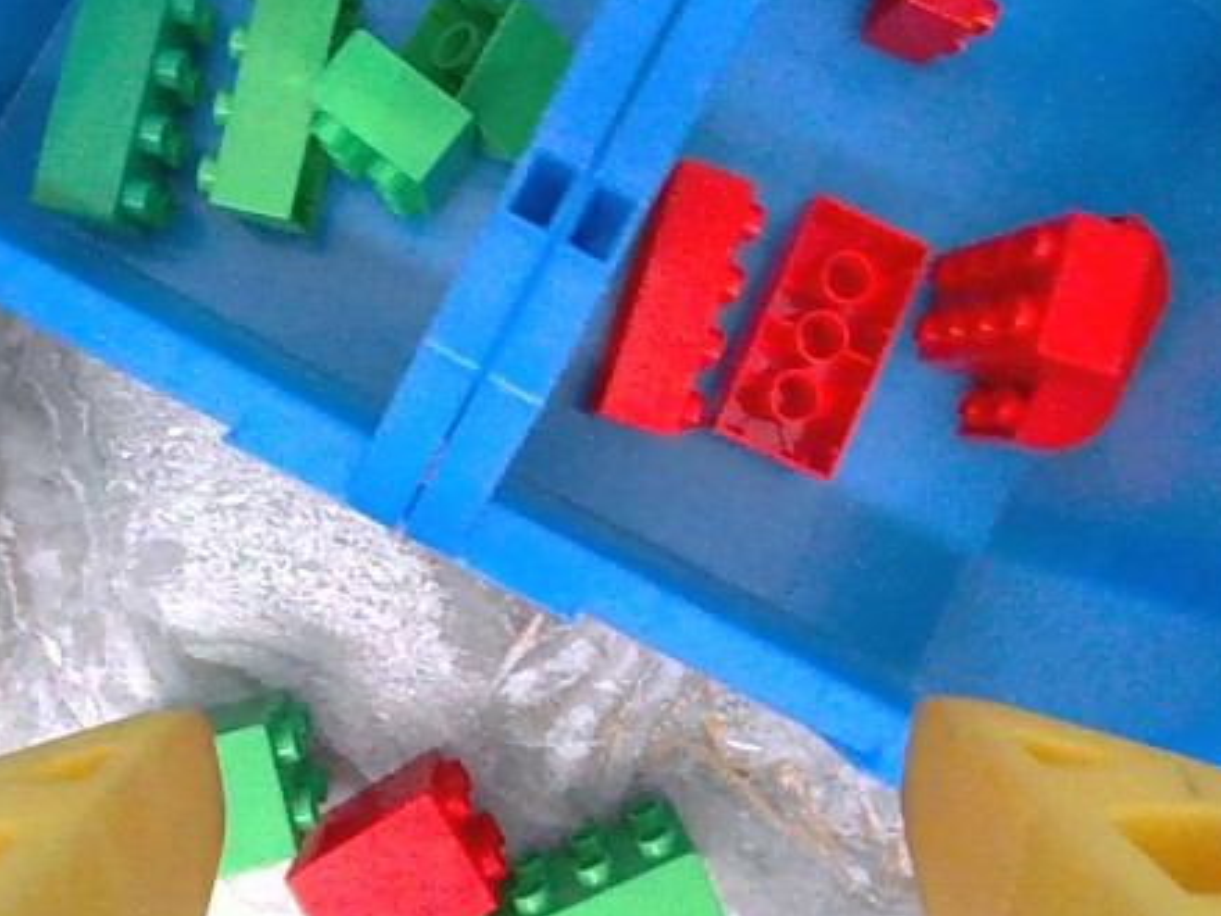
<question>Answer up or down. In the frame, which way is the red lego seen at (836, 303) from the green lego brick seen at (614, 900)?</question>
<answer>up</answer>
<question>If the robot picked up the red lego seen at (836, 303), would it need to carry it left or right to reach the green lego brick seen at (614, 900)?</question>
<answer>left</answer>
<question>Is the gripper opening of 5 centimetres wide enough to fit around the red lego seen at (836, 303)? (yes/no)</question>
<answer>yes</answer>
